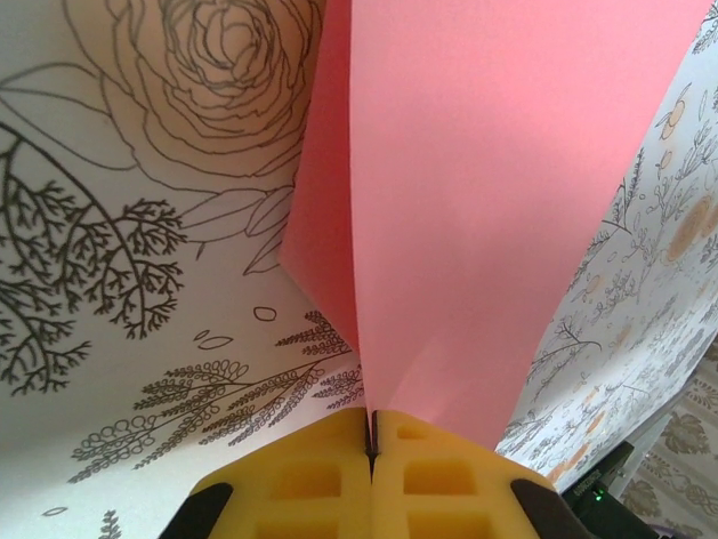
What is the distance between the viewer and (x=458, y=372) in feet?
0.433

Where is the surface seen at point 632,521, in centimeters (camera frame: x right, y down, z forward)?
(24.1, 22.1, 38.5)

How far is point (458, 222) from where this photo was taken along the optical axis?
3.83 inches

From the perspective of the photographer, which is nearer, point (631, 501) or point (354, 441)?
point (354, 441)

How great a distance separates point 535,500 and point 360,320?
46 mm

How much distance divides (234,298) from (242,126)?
0.098 ft

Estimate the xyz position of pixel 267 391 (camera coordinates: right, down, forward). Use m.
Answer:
(-0.019, 0.026, 0.095)

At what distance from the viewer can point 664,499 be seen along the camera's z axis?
2.133ft

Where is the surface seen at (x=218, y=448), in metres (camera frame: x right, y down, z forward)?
(-0.030, 0.038, 0.095)

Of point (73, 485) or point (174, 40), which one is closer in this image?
point (174, 40)

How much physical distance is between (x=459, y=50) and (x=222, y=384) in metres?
0.075

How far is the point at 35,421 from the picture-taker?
6.7 centimetres

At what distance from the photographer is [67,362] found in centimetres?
6.6

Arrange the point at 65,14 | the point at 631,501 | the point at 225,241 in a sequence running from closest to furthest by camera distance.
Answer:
the point at 65,14
the point at 225,241
the point at 631,501

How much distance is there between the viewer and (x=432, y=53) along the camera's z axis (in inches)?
2.87

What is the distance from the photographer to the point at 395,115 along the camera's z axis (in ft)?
0.244

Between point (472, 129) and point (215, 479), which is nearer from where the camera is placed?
point (215, 479)

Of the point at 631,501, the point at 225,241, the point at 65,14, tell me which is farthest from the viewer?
the point at 631,501

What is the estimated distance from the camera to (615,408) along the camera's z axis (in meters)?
0.350

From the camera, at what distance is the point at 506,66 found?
0.084m

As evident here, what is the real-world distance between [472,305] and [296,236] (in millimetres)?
58

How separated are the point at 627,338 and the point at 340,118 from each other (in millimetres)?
262

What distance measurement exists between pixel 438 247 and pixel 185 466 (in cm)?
7.0
